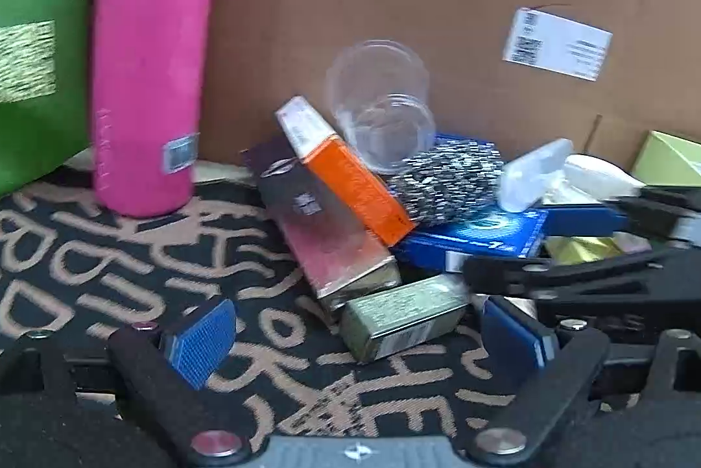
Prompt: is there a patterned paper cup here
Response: no

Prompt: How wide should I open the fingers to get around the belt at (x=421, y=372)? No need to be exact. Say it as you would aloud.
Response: belt not visible

